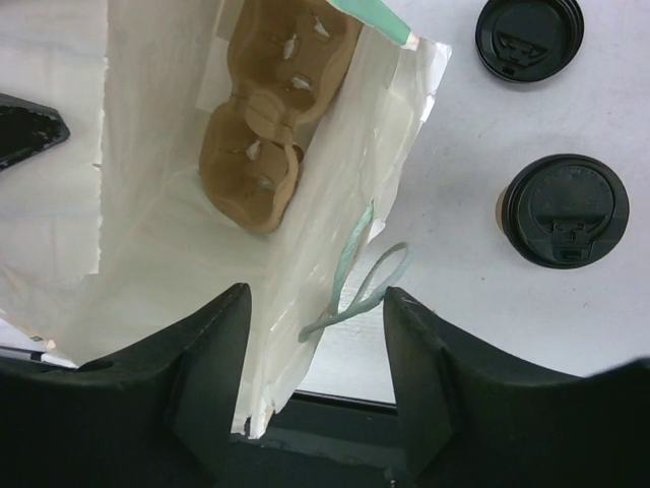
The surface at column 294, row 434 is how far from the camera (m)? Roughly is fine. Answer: Somewhere near 0.46 m.
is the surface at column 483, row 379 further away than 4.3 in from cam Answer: no
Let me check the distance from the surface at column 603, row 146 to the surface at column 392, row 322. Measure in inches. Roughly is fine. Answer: I get 15 in.
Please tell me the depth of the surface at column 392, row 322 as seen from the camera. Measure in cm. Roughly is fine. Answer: 12 cm from the camera.
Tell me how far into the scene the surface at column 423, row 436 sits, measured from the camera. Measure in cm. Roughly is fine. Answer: 9 cm.
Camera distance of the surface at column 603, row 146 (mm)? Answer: Its depth is about 378 mm.
